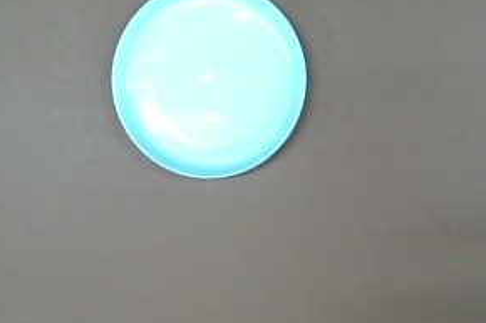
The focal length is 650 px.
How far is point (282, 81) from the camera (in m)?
0.62
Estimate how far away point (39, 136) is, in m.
0.65
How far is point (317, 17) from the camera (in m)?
0.62
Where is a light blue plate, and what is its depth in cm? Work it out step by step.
Location: (210, 76)
Edges: (113, 79), (305, 79)
Span in pixels = 305 - 113 = 192 px
Real span: about 18.4 cm
Depth = focal length * real span / span in pixels = 650 * 18.4 / 192 = 62.3 cm
